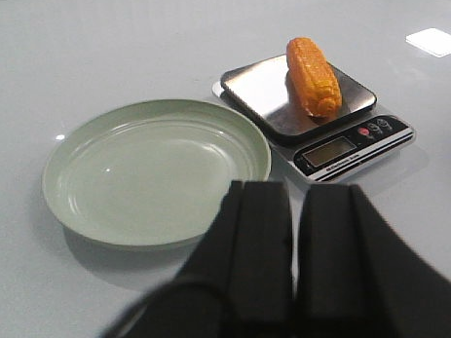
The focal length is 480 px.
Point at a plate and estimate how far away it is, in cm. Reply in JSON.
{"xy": [140, 178], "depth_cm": 45.4}
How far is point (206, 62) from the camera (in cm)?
65.9
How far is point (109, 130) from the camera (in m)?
0.496
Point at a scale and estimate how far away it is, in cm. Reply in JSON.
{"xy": [326, 149], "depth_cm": 47.9}
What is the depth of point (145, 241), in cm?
39.3
